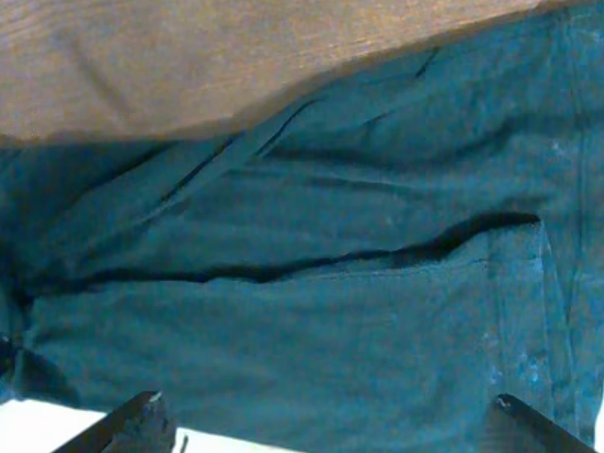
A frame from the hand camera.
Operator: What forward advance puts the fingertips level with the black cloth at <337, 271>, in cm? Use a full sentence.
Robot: The approach-axis offset between the TCP and the black cloth at <337, 271> is 18.1cm.
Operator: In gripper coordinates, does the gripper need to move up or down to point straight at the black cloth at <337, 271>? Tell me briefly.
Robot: Go down.
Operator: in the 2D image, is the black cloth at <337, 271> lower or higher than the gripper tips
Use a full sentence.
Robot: In the 2D image, the black cloth at <337, 271> appears higher than the gripper tips.
